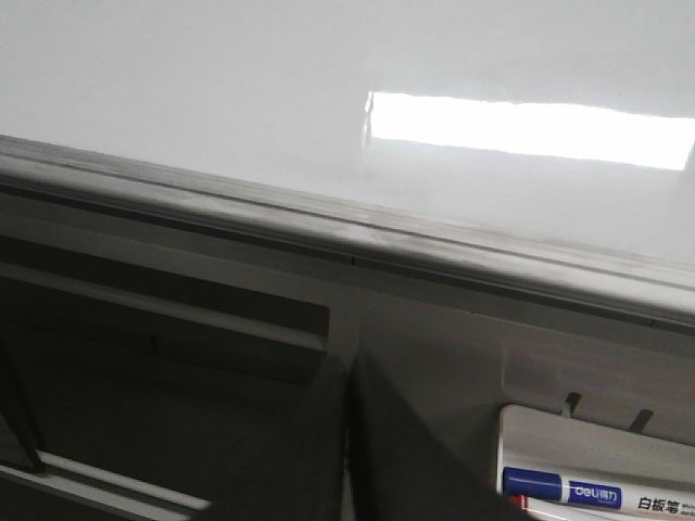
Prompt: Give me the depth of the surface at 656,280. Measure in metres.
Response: It's about 0.219 metres away.

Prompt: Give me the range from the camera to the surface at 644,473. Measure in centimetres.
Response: The surface at 644,473 sits about 32.1 centimetres away.

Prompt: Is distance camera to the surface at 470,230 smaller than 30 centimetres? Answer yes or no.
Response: yes

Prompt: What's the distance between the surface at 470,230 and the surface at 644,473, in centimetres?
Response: Looks like 21.1 centimetres.

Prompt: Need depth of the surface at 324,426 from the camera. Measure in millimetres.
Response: 83 millimetres or so.

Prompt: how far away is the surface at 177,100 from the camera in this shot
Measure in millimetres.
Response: About 257 millimetres.

